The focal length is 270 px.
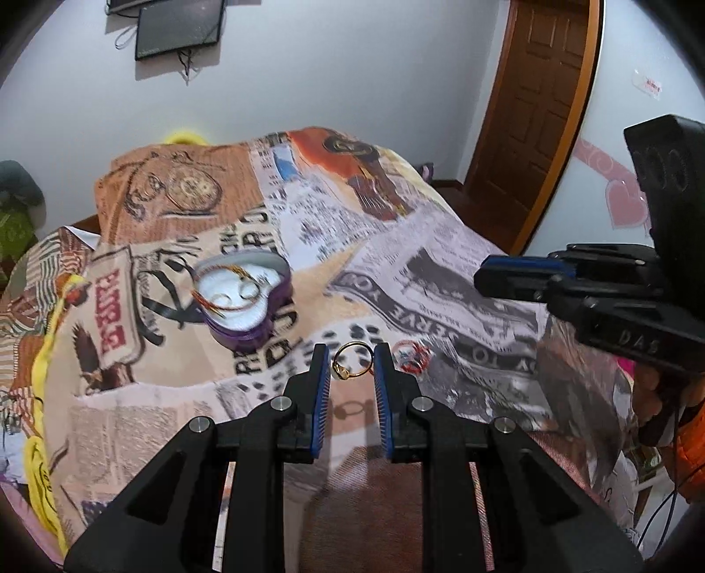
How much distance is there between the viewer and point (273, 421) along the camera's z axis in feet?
0.23

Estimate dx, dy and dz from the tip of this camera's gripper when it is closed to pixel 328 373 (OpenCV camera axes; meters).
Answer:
(-0.010, 0.003, -0.022)

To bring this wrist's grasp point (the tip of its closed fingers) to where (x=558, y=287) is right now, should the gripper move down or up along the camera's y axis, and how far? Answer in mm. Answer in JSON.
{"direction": "up", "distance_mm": 33}

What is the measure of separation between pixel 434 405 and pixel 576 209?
127.7 centimetres

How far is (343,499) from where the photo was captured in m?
0.11

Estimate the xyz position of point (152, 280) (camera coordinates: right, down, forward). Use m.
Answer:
(-0.225, -0.004, 0.242)

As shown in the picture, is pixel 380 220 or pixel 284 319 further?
pixel 380 220

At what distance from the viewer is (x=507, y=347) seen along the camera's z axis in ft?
0.69

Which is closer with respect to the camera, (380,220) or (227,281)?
(227,281)

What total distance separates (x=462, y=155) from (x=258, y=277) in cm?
228.0

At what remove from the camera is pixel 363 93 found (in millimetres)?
1273

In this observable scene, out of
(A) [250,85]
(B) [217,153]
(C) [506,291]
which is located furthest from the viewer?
(A) [250,85]

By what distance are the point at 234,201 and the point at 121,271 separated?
32.1cm

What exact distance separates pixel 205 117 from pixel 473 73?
1.83 m

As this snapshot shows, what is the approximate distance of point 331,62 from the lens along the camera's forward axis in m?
1.06

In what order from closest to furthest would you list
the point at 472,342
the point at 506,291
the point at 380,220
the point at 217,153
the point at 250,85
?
the point at 506,291 → the point at 472,342 → the point at 380,220 → the point at 217,153 → the point at 250,85

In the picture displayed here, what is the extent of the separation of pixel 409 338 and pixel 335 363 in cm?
6.7

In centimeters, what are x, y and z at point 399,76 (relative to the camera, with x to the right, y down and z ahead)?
(28.5, -125.5, 127.1)

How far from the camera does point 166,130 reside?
907 mm

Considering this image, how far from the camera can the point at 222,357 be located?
0.22 m

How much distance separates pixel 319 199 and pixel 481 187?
1958 millimetres

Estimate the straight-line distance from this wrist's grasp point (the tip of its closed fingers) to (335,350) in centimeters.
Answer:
6.8

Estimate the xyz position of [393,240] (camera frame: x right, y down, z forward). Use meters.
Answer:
(0.051, -0.054, 0.336)

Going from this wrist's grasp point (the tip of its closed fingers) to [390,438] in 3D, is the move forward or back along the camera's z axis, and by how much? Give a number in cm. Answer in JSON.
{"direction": "back", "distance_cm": 6.1}

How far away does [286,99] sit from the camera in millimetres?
1121

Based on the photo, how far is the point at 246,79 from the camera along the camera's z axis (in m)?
0.94

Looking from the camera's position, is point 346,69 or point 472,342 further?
point 346,69
